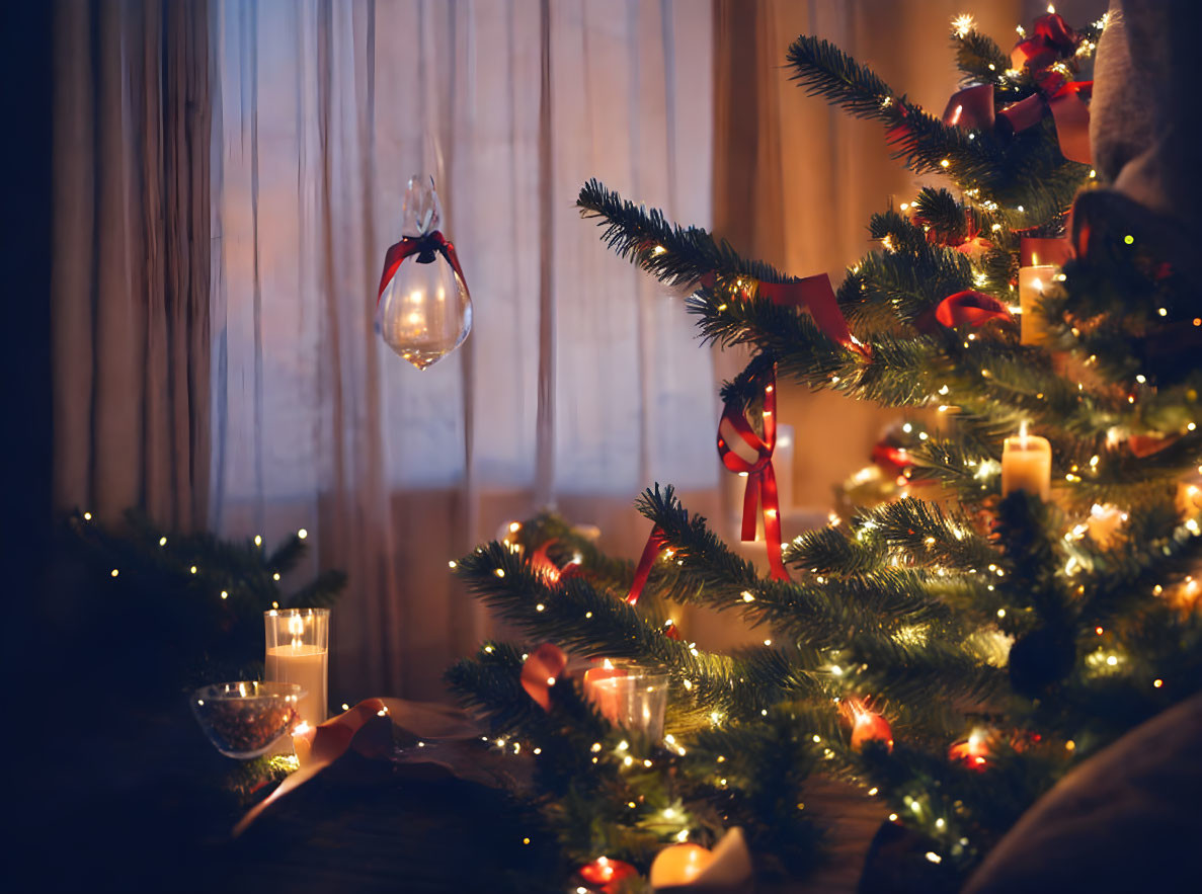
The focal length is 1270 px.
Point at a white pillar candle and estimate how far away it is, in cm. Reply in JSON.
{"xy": [301, 656], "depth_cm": 129.8}
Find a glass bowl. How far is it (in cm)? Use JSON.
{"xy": [246, 714], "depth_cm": 115.2}
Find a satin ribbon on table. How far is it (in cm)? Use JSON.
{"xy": [332, 747], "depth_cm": 118.6}
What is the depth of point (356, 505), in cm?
189.8
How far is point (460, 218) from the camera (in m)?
1.938
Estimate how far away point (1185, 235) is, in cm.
91.5
